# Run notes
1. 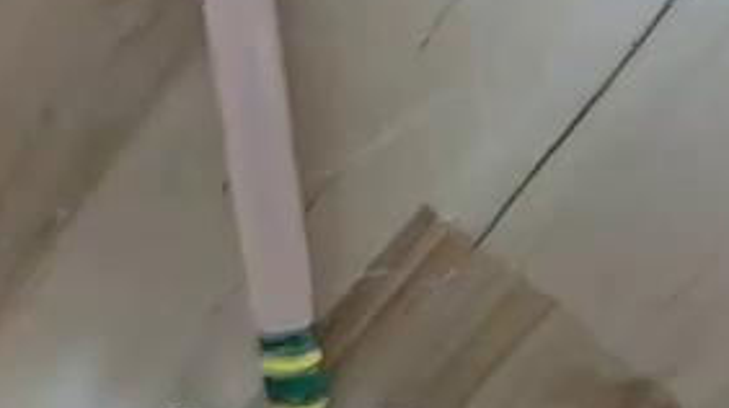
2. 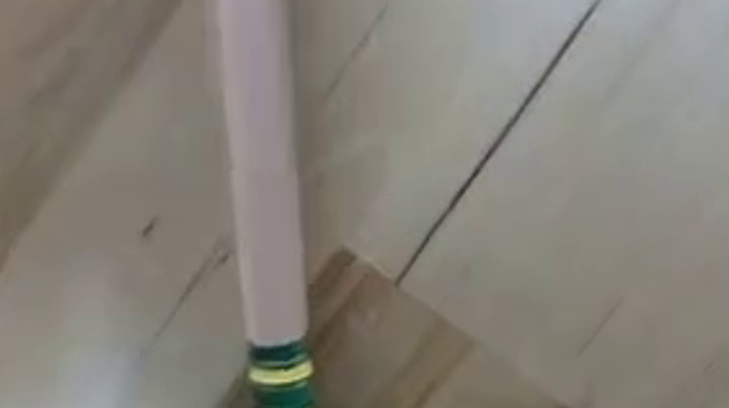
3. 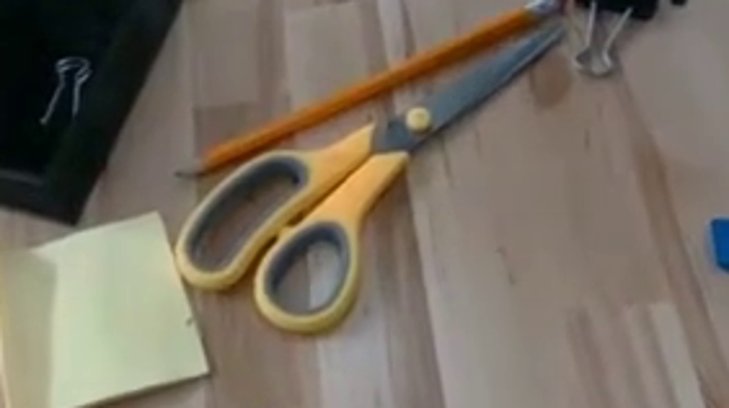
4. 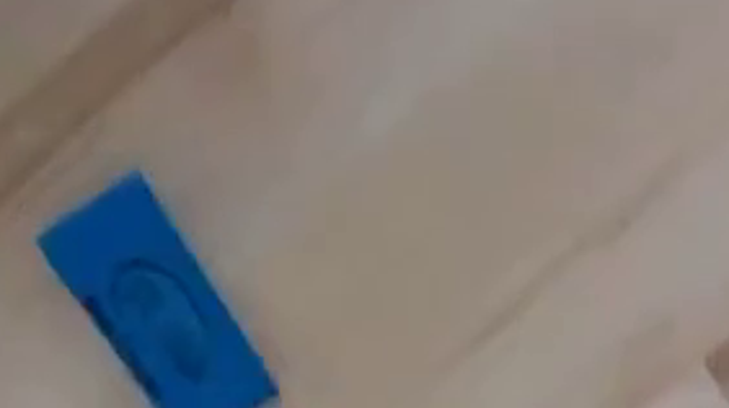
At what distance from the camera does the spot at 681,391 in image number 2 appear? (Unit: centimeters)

10.8 cm

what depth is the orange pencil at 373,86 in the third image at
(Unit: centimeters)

37.7 cm

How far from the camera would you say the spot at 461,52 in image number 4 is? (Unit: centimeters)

14.9 cm

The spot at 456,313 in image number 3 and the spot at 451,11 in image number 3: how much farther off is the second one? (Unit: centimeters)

7.7 cm

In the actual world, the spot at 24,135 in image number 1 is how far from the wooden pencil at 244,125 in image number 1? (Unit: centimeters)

2.6 cm

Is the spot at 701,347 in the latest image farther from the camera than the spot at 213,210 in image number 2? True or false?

True

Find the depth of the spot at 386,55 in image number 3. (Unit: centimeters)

39.0 cm

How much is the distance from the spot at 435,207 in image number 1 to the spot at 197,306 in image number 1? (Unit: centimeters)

3.1 cm

